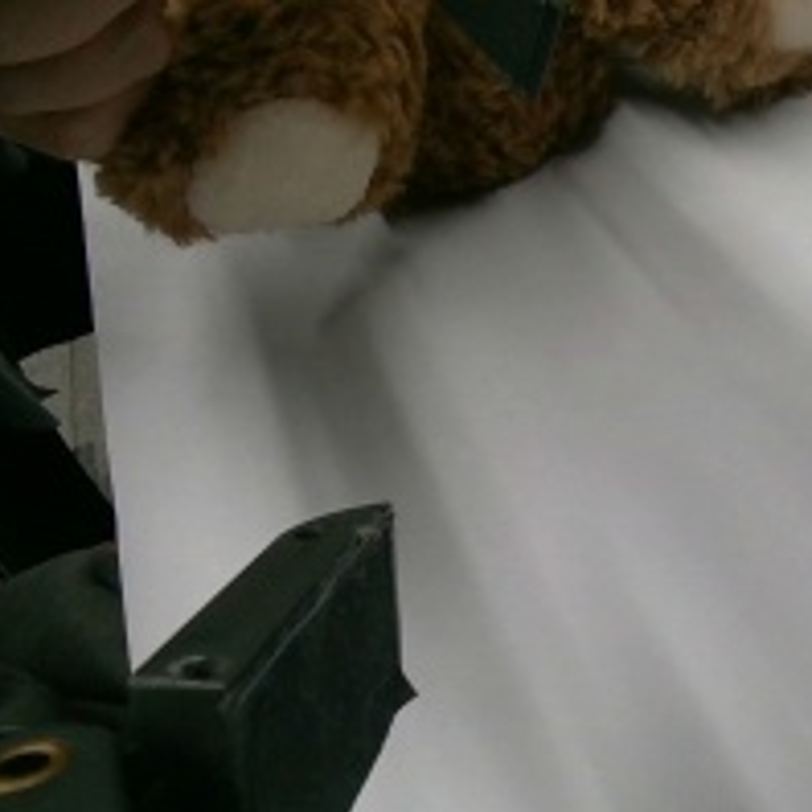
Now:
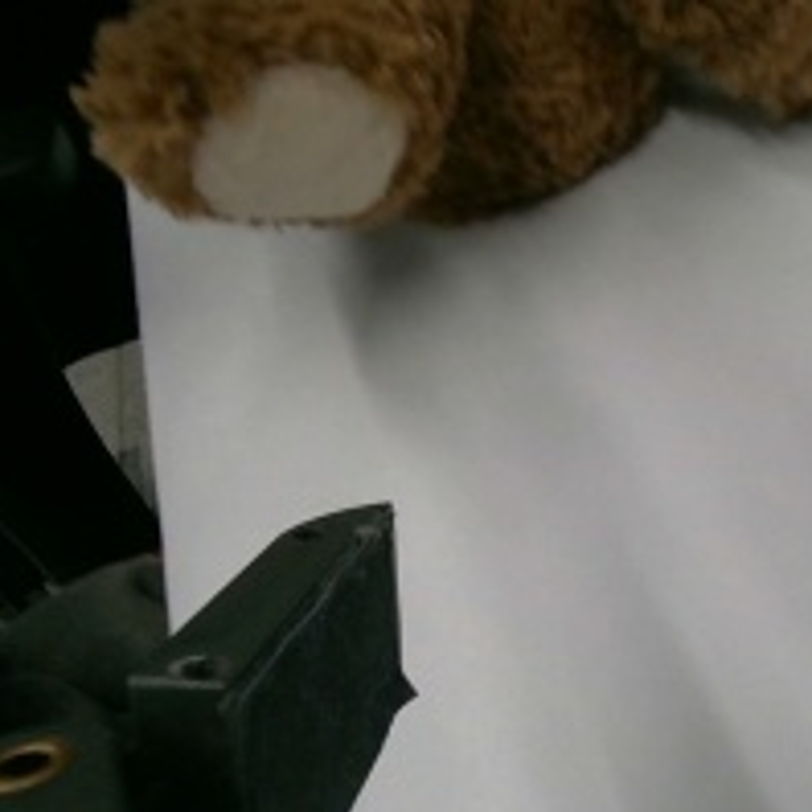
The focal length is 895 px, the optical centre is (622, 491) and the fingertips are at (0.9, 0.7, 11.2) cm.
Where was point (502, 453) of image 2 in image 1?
[464, 443]
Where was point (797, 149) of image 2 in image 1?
[742, 140]
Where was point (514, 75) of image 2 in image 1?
[465, 67]
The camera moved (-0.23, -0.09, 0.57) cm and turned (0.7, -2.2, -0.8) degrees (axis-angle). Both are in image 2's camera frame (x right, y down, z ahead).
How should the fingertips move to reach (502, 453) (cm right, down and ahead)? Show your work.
Same point in image 1: (464, 443)
Lens distortion: small
Corrected for the turn = (464, 443) rotated by (-0.7, 2.2, 0.8) degrees = (500, 452)
Parallax in x = 500 - 502 = -2 px, too small to triangulate
Estimated depth ~ 21.6 cm
Right of the camera = (x - centre x) * depth / focal length = (502 - 622) * 21.6 / 895 = -2.9 cm
Down from the camera = (y - centre y) * depth / focal length = (453 - 491) * 21.6 / 895 = -0.9 cm
From the fingertips = (right, down, depth) - fingertips = (-2.9, -0.9, 21.6) - (0.9, 0.7, 11.2) = (-3.8, -1.6, 10.4) cm
Between the fingers? no
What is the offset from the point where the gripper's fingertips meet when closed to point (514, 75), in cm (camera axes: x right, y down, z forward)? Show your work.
Same point in image 1: (465, 67)
Lens distortion: small
Corrected for the turn = (465, 67) rotated by (-0.7, 2.2, 0.8) degrees = (507, 81)
Parallax in x = 507 - 514 = -7 px, too small to triangulate
Estimated depth ~ 25.4 cm
Right of the camera = (x - centre x) * depth / focal length = (514 - 622) * 25.4 / 895 = -3.1 cm
Down from the camera = (y - centre y) * depth / focal length = (75 - 491) * 25.4 / 895 = -11.8 cm
From the fingertips = (right, down, depth) - fingertips = (-3.1, -11.8, 25.4) - (0.9, 0.7, 11.2) = (-4.0, -12.5, 14.2) cm
Between the fingers? no
